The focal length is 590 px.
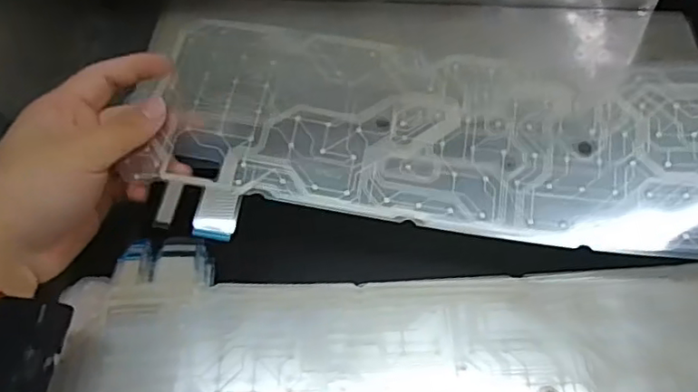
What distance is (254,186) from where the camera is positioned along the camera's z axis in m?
0.346

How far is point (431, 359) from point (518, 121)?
15.6 cm

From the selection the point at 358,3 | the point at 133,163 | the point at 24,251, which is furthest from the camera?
the point at 358,3

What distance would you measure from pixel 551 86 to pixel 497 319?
6.06 inches

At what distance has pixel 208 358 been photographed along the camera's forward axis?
0.331 meters

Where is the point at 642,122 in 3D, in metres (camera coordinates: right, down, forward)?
(0.179, -0.045, 0.347)

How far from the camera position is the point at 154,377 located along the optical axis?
0.324 metres

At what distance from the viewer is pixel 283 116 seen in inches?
14.33

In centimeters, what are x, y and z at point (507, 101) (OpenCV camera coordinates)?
(10.2, -6.0, 37.0)

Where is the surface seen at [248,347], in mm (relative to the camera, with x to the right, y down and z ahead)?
(-55, 85, 334)

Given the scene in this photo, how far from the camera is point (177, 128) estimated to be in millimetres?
364

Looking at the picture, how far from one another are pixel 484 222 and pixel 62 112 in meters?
0.252

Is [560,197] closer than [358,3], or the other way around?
[560,197]

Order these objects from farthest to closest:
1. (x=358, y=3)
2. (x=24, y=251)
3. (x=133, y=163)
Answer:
(x=358, y=3), (x=133, y=163), (x=24, y=251)

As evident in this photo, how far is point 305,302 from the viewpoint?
344mm

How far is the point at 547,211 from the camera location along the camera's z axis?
0.341 m

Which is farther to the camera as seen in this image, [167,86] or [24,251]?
[167,86]

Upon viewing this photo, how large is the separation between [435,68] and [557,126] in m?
0.087

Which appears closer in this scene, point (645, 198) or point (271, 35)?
point (645, 198)

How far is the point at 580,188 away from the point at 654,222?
45 millimetres

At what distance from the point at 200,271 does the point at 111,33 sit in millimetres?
268

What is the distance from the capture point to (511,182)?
34.9 centimetres

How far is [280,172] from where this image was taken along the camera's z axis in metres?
0.349
